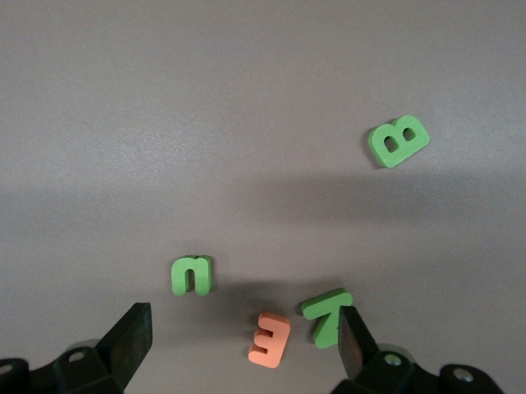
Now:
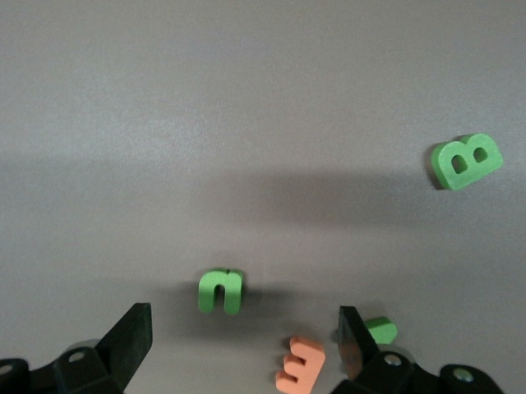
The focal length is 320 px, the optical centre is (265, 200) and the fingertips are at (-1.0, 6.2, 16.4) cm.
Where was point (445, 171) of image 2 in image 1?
[379, 151]
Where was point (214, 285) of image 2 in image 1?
[184, 270]
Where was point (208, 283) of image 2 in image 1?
[179, 269]
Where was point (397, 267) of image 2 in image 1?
[349, 246]
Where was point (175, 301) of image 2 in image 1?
[152, 289]
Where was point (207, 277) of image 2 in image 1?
[178, 263]
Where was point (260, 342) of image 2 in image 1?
[230, 319]
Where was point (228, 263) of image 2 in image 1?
[197, 251]
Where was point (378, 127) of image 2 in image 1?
[319, 117]
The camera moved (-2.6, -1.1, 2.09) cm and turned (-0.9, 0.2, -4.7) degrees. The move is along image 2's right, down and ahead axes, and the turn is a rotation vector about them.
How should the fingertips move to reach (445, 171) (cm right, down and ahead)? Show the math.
Match in image 1: (379, 151)
Lens distortion: small
Without the rotation = (379, 151) rotated by (0.9, -0.2, 4.7) degrees = (382, 155)
Parallax in x = 382 - 445 = -63 px
Pixels from centre = 382 - 265 = 117 px
Depth = (focal length × move right - pixels from centre × move ahead) / parallax = (320 × (-2.6) - 117 × 2.09) / (-63) = (-832 - 244.53) / (-63) = -1076.53 / (-63) = 17.1 cm
Right of the camera = (x - centre x) × depth / focal length = (445 - 265) × 17.1 / 320 = 9.6 cm
Down from the camera = (y - centre y) × depth / focal length = (171 - 200) × 17.1 / 320 = -1.5 cm
From the fingertips = (right, down, depth) - fingertips = (9.6, -1.5, 17.1) - (-1.0, 6.2, 16.4) = (10.6, -7.7, 0.7) cm
Between the fingers? no
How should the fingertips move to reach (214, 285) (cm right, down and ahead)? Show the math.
Match in image 1: (184, 270)
Lens distortion: small
Without the rotation = (184, 270) rotated by (0.9, -0.2, 4.7) degrees = (178, 258)
Parallax in x = 178 - 214 = -36 px
Pixels from centre = 178 - 265 = -87 px
Depth = (focal length × move right - pixels from centre × move ahead) / parallax = (320 × (-2.6) - (-87) × 2.09) / (-36) = (-832 - (-181.83)) / (-36) = -650.17 / (-36) = 18.1 cm
Right of the camera = (x - centre x) × depth / focal length = (214 - 265) × 18.1 / 320 = -2.9 cm
Down from the camera = (y - centre y) × depth / focal length = (285 - 200) × 18.1 / 320 = 4.8 cm
From the fingertips = (right, down, depth) - fingertips = (-2.9, 4.8, 18.1) - (-1.0, 6.2, 16.4) = (-1.9, -1.4, 1.7) cm
Between the fingers? no
